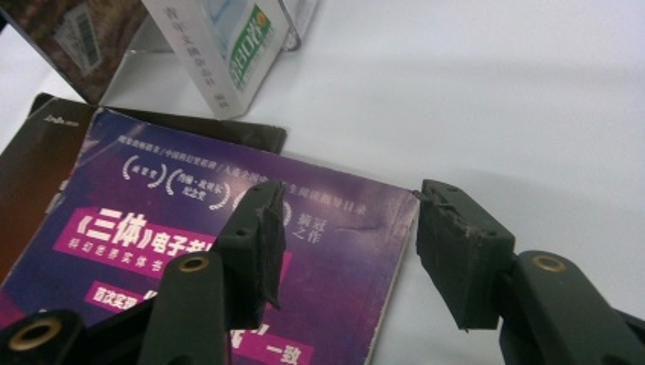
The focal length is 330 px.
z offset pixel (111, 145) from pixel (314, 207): 4.9 centimetres
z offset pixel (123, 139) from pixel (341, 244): 5.8 centimetres
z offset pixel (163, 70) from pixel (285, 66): 3.4 centimetres
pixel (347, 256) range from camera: 12.9 centimetres
